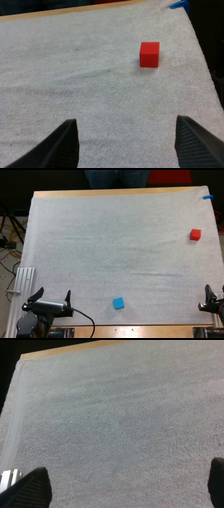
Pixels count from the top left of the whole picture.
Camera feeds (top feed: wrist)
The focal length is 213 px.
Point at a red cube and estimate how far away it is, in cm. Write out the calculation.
Position in the image: (149, 54)
Opposite edges: (149, 41), (149, 67)
Apparent size = 67 − 41 = 26 px
Actual size ≈ 5.4 cm
Depth = focal length × actual size / apparent size = 213 × 5.4 / 26 = 44.2 cm
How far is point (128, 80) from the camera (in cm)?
43.9
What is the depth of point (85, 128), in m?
0.373
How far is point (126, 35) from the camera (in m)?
0.544
